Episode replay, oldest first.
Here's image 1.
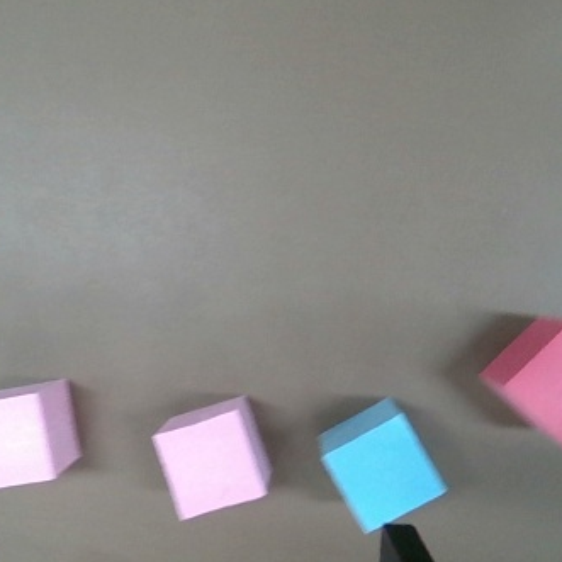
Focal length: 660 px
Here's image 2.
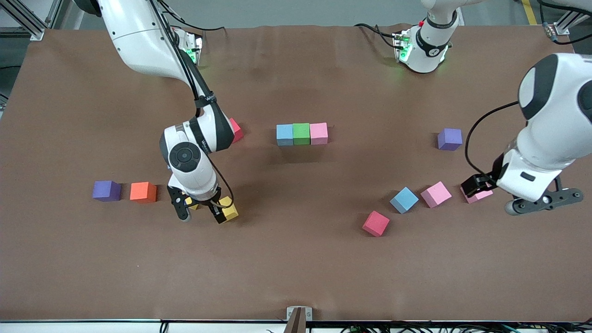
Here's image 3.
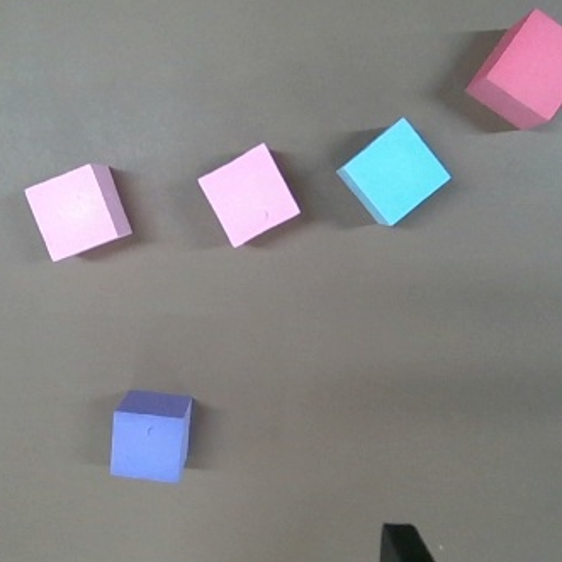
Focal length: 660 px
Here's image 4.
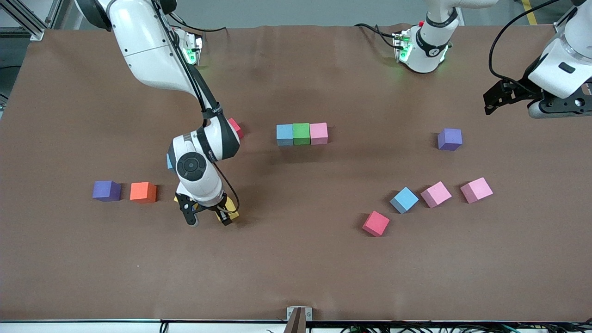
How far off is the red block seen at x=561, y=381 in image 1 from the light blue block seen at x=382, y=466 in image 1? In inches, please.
5.0 inches
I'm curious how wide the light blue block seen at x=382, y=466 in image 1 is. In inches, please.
2.5 inches
